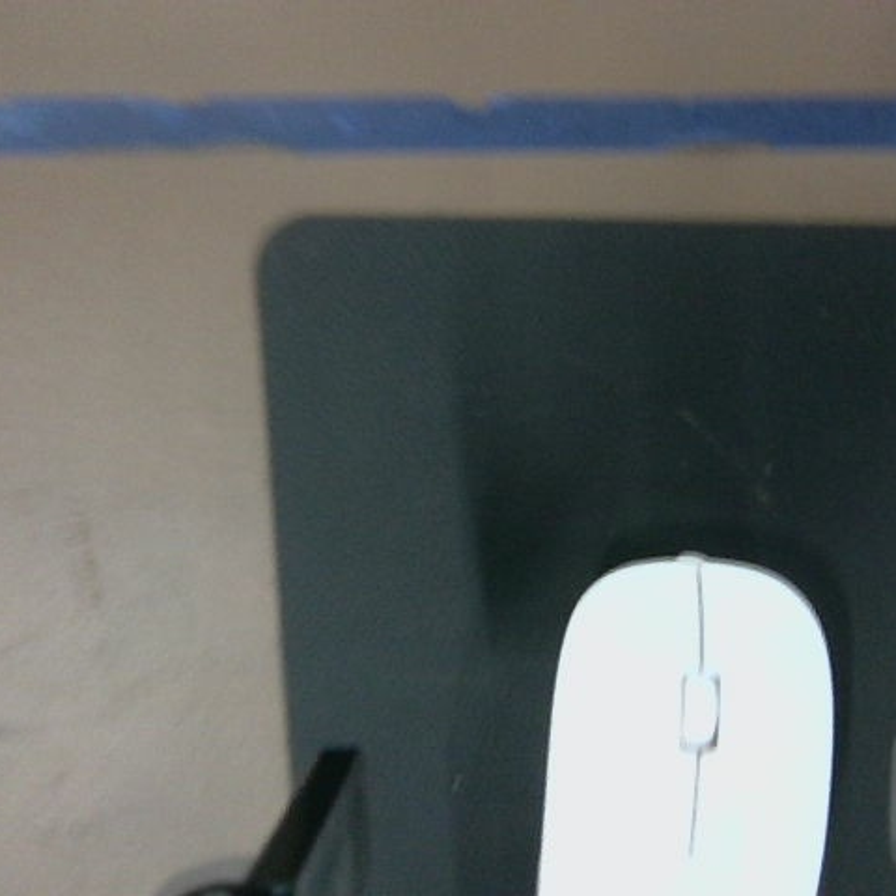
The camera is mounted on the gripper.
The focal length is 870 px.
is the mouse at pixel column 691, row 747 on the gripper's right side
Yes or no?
Yes.
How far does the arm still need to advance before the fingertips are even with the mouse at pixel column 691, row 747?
Something like 0.006 meters.
